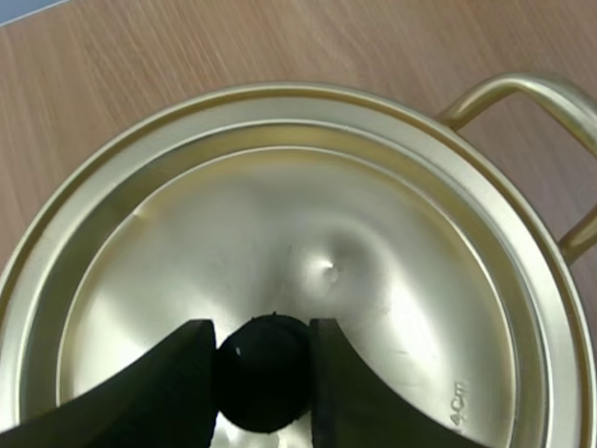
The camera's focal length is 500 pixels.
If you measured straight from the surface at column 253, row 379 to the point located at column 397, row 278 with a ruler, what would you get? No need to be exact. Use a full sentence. The distance separating the surface at column 253, row 379 and the point located at column 397, row 278 is roughly 2in.
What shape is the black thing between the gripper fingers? Roughly round
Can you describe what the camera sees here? A shiny, round metal pot or lid with a looped handle sits on a wood-grain surface. Two dark gripper fingers reach in from the bottom of the view, with a round black object between them.
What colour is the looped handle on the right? The handle is gold.
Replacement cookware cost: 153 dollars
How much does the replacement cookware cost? The replacement cookware costs 153 dollars.
